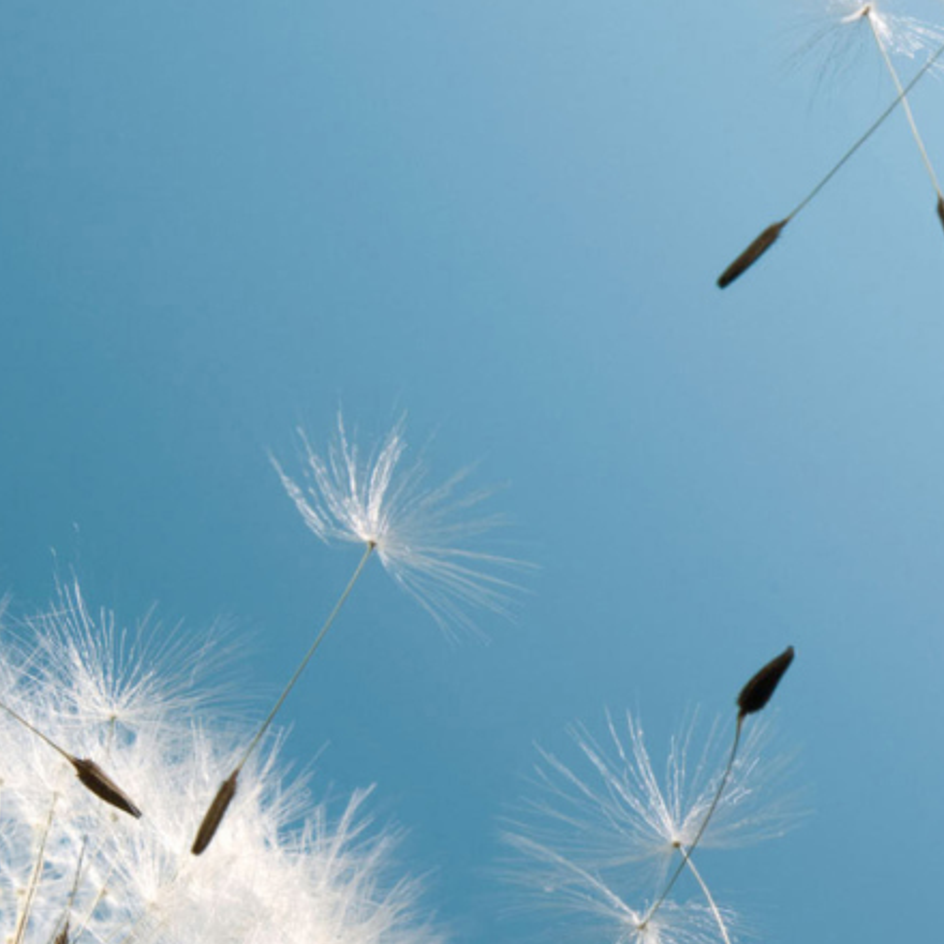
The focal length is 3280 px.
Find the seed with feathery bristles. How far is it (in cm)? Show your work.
Location: (393, 537)
Edges: (189, 850), (428, 470)
Size in the image = √((428 − 189)² + (850 − 470)²) = 449 px
Actual size ≈ 1.6 cm
Depth = focal length × actual size / size in the image = 3280 × 1.6 / 449 = 11.7 cm
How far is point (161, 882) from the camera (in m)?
0.114
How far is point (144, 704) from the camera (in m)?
0.120
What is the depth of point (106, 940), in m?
0.113
